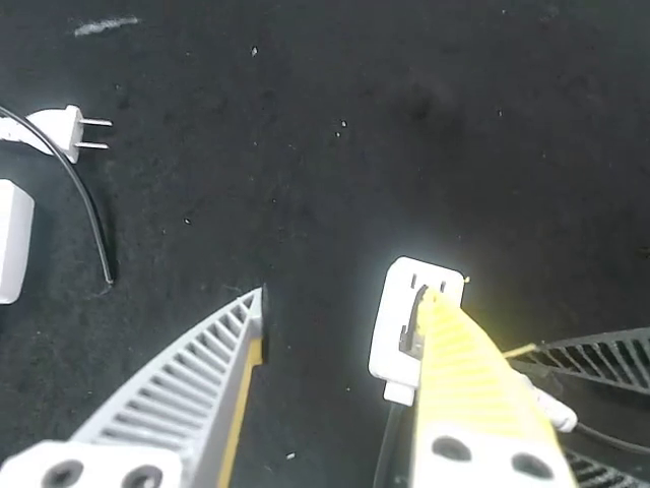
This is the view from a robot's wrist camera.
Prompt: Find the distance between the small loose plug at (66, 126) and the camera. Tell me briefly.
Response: Roughly 20.9 cm.

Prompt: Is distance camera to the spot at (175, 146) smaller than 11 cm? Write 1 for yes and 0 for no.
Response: 0

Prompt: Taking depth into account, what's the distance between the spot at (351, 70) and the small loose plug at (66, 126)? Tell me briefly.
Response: Roughly 14.1 cm in a straight line.

